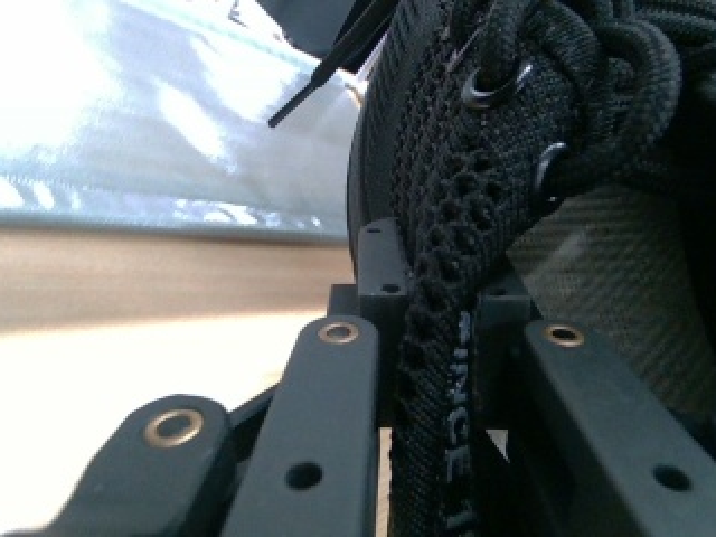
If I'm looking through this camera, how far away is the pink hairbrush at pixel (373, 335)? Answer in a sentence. This image doesn't seem to have a pink hairbrush in it.
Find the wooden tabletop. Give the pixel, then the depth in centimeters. (86, 370), 20.6 cm
